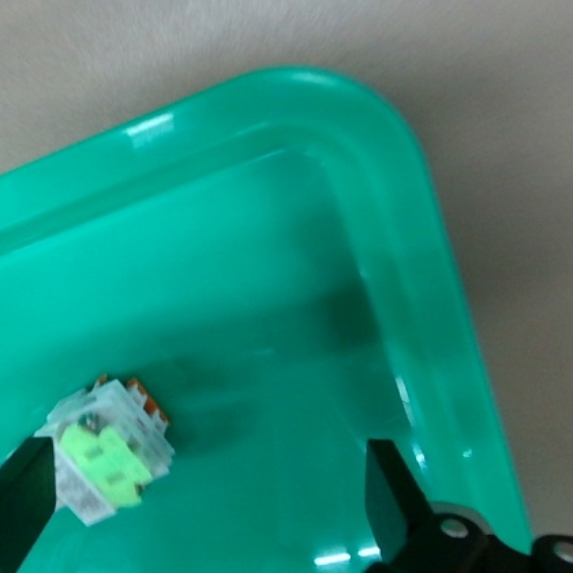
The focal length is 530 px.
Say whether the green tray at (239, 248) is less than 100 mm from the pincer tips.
Yes.

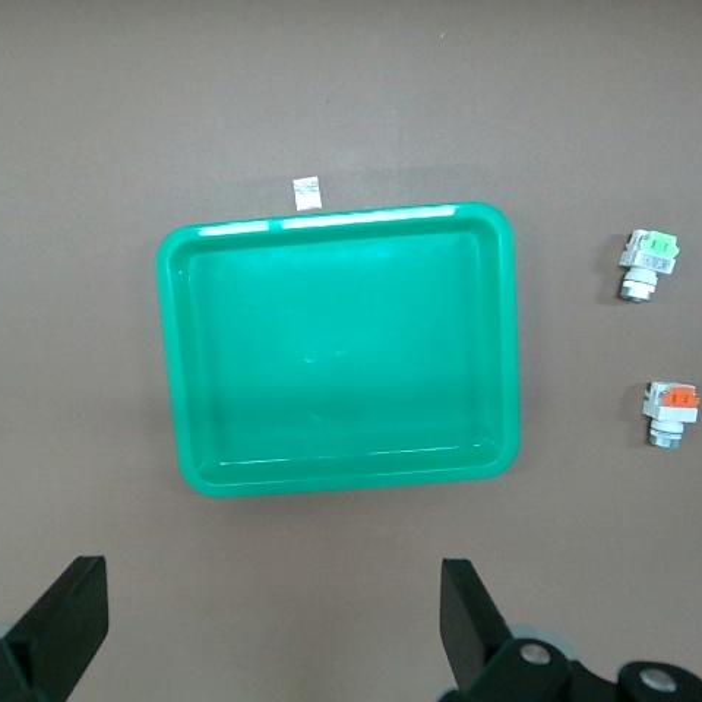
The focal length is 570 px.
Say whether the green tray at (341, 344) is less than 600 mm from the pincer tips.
Yes.

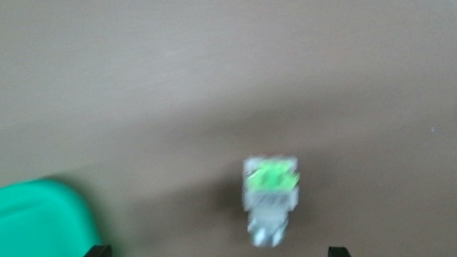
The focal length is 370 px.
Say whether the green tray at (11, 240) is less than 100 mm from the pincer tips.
No.

